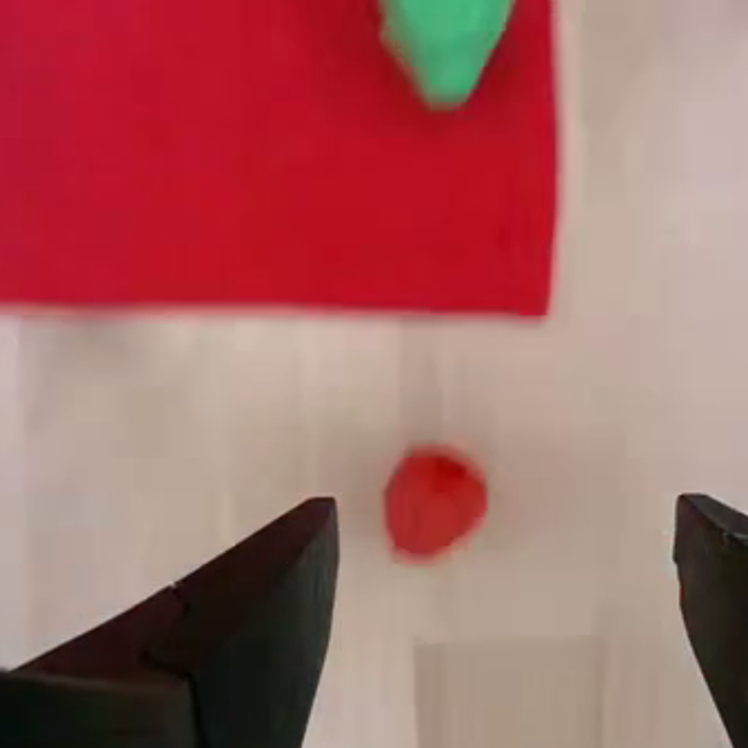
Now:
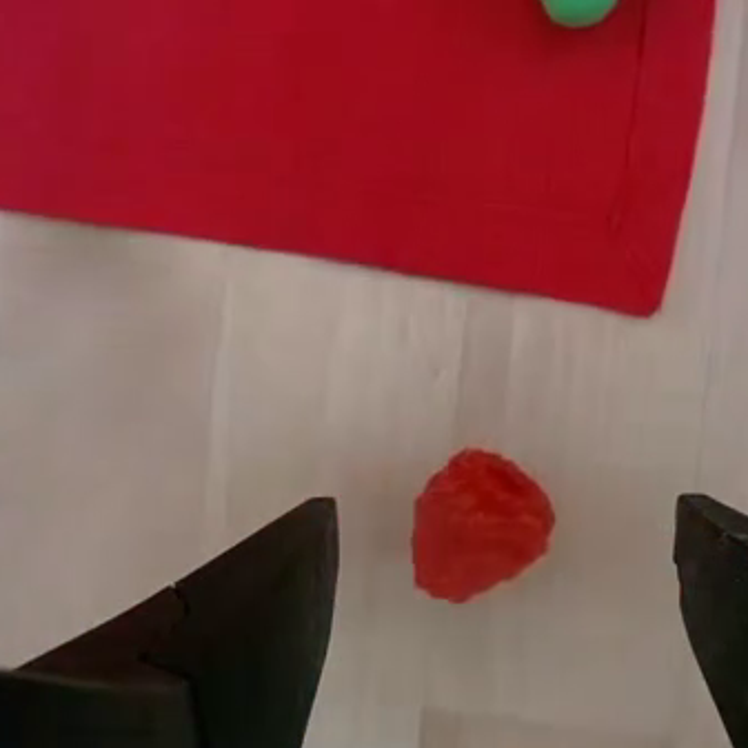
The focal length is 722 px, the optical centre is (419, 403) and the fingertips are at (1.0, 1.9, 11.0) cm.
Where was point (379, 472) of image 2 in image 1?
[350, 463]
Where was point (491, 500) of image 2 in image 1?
[444, 484]
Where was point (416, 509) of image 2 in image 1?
[385, 497]
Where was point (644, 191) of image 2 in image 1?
[524, 224]
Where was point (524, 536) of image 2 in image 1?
[468, 502]
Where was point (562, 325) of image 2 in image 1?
[474, 335]
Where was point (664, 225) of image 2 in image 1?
[543, 249]
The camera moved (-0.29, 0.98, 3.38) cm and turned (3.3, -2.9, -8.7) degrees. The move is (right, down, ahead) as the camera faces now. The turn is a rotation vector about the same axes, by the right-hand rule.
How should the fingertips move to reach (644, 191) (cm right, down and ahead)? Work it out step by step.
Same point in image 1: (524, 224)
Lens distortion: small
With the camera's turn undone = (524, 224) rotated by (-3.3, 2.9, 8.7) degrees = (583, 286)
Parallax in y = 286 - 191 = 95 px
Pixels from centre = 286 - 403 = -117 px
Depth = (focal length * move down - pixels from centre * move ahead) / parallax = (722 * 0.98 - (-117) * 3.38) / 95 = (707.56 - (-395.46)) / 95 = 1103.02 / 95 = 11.6 cm
Right of the camera = (x - centre x) * depth / focal length = (644 - 419) * 11.6 / 722 = 3.6 cm
Down from the camera = (y - centre y) * depth / focal length = (191 - 403) * 11.6 / 722 = -3.4 cm
Offset = (right, down, depth) - fingertips = (3.6, -3.4, 11.6) - (1.0, 1.9, 11.0) = (2.6, -5.3, 0.6) cm
Between the fingers? no
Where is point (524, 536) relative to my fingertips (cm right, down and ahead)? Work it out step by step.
Same point in image 1: (468, 502)
Lens distortion: small
With the camera's turn undone = (468, 502) rotated by (-3.3, 2.9, 8.7) degrees = (486, 554)
Parallax in x = 486 - 524 = -38 px
Pixels from centre = 486 - 419 = 67 px
Depth = (focal length * move right - pixels from centre * move ahead) / parallax = (722 * (-0.29) - 67 * 3.38) / (-38) = (-209.38 - 226.46) / (-38) = -435.84 / (-38) = 11.5 cm
Right of the camera = (x - centre x) * depth / focal length = (524 - 419) * 11.5 / 722 = 1.7 cm
Down from the camera = (y - centre y) * depth / focal length = (536 - 403) * 11.5 / 722 = 2.1 cm
Offset = (right, down, depth) - fingertips = (1.7, 2.1, 11.5) - (1.0, 1.9, 11.0) = (0.7, 0.2, 0.5) cm
Between the fingers? yes
